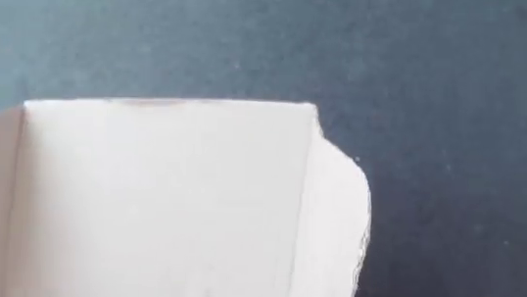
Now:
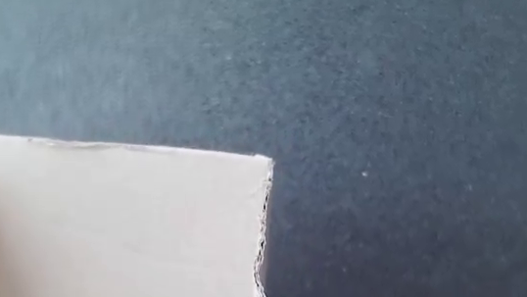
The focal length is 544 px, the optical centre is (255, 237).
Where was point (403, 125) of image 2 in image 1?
[391, 120]
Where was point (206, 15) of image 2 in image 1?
[217, 30]
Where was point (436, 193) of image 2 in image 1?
[421, 173]
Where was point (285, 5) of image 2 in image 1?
[288, 23]
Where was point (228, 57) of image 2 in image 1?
[239, 65]
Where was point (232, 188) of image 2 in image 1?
[277, 132]
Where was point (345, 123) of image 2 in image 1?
[342, 119]
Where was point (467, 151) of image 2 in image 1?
[446, 140]
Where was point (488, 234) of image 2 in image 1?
[466, 206]
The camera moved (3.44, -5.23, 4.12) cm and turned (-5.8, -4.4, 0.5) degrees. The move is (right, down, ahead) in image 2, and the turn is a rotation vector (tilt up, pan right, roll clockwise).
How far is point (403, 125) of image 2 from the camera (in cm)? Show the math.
Same point in image 1: (391, 120)
Lens distortion: too large to triangulate
Estimated depth ≈ 29.7 cm
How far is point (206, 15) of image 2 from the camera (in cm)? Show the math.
Same point in image 1: (217, 30)
Lens distortion: too large to triangulate
Estimated depth ≈ 35.9 cm
